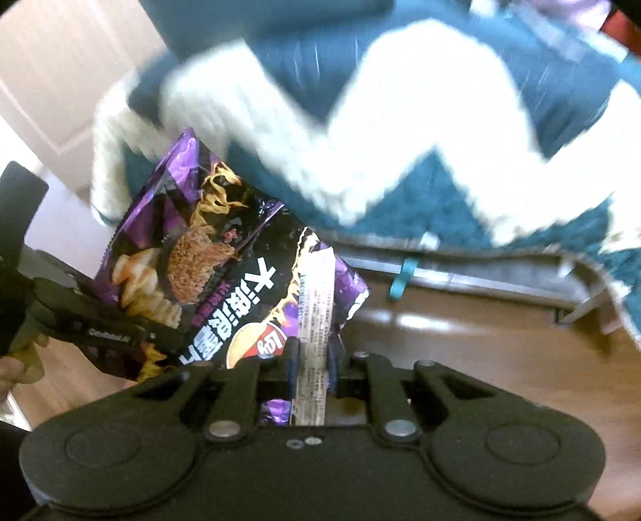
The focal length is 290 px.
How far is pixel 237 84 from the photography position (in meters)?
0.200

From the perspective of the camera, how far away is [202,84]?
20.8 cm

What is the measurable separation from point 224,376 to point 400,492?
0.202ft

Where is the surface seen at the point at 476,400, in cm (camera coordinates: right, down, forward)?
(4.1, 3.2, 6.2)

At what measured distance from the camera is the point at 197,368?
8.4cm

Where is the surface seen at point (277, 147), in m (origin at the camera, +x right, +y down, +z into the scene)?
(-0.030, -0.107, 0.244)

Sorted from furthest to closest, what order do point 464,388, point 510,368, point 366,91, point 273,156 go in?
point 510,368 → point 273,156 → point 366,91 → point 464,388

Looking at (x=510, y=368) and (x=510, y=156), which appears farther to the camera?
(x=510, y=368)

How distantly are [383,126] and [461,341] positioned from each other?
1.193 ft

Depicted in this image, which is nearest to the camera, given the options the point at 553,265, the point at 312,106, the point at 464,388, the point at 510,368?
the point at 464,388

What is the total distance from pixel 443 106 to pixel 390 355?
0.372 metres

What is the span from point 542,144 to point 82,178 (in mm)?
1365

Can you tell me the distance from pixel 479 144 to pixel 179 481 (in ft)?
0.788

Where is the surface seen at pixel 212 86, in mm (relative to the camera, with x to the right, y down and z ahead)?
(-83, -154, 206)

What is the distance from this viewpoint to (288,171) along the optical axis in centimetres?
26.7

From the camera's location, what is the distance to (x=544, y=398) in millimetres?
344

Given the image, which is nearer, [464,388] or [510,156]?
[464,388]

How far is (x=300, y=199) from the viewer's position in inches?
11.92

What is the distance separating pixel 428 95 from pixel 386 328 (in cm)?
36.9

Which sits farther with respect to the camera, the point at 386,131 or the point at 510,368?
the point at 510,368

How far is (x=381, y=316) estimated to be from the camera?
47.5cm

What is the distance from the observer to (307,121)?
0.213 metres

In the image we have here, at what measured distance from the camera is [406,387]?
83mm
